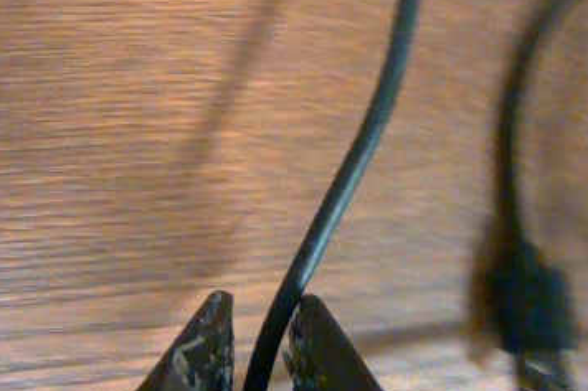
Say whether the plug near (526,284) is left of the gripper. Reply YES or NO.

NO

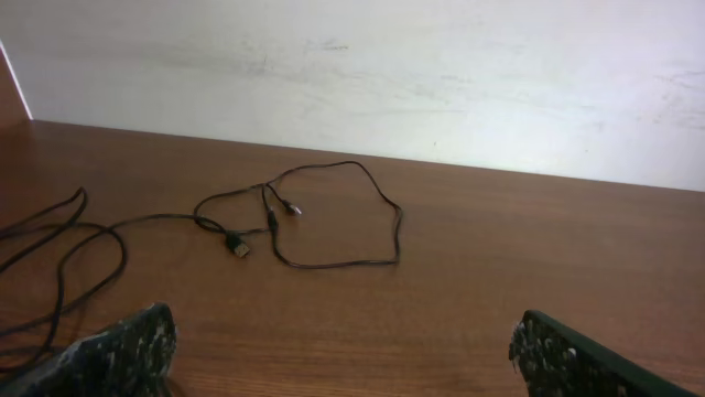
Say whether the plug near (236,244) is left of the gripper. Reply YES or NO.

YES

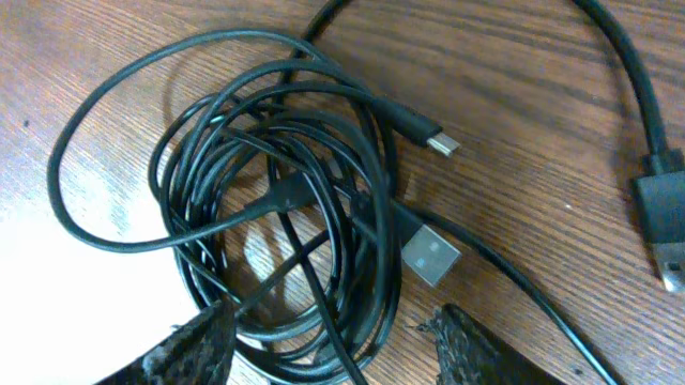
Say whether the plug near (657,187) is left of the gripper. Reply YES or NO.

NO

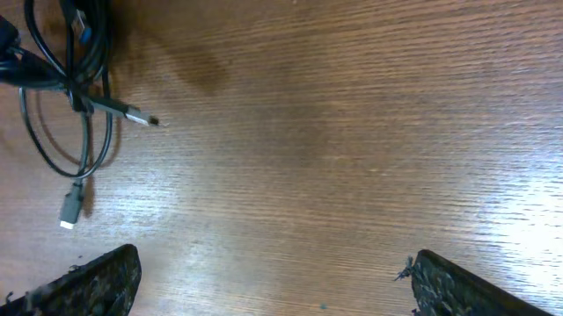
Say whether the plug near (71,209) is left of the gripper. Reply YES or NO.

YES

